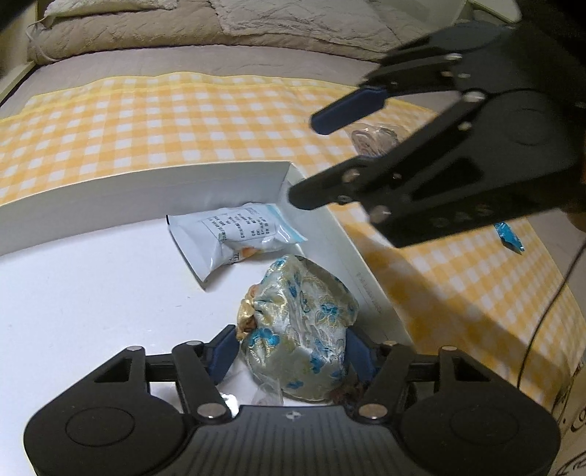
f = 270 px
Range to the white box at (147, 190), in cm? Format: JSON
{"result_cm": 17.9}
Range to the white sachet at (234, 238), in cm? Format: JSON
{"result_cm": 18.9}
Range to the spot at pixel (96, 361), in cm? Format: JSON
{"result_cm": 13.1}
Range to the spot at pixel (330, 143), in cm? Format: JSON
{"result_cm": 35.8}
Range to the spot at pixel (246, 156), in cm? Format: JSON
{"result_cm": 29.5}
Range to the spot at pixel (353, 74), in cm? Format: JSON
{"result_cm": 58.8}
